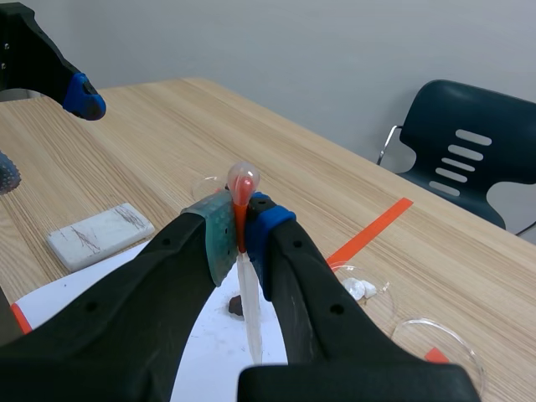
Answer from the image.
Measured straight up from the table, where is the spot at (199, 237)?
roughly 0.229 m
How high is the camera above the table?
roughly 0.297 m
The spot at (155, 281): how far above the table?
roughly 0.233 m
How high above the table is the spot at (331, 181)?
roughly 0.000 m
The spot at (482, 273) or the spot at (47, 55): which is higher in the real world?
the spot at (47, 55)
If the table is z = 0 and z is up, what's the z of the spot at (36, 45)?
roughly 0.226 m
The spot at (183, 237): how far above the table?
roughly 0.232 m
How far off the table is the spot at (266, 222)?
roughly 0.232 m
